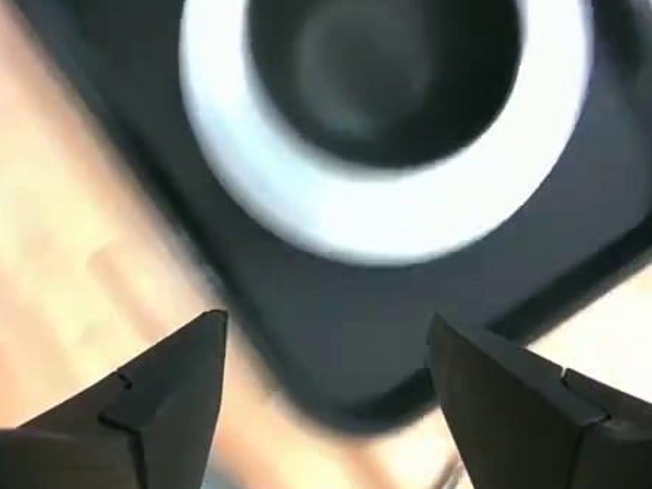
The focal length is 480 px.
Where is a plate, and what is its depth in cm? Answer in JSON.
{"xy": [414, 214], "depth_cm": 32.7}
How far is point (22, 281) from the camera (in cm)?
32.2
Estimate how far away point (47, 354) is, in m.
0.33
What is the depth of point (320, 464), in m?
0.35
